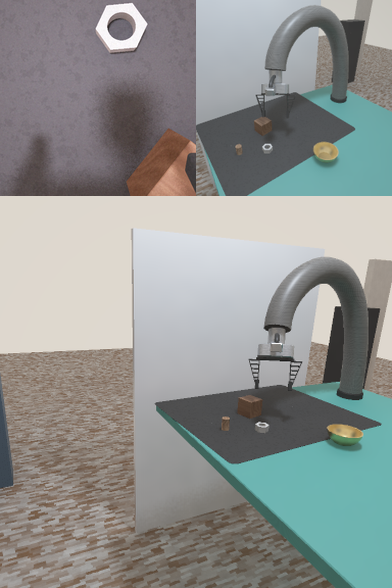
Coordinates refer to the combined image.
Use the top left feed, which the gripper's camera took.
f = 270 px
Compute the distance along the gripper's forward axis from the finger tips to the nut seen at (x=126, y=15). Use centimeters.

roughly 11 centimeters

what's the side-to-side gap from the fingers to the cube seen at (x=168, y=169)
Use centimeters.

right 5 centimeters

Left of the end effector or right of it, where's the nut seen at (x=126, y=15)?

right

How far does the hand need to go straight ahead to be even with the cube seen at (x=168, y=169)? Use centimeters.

roughly 3 centimeters

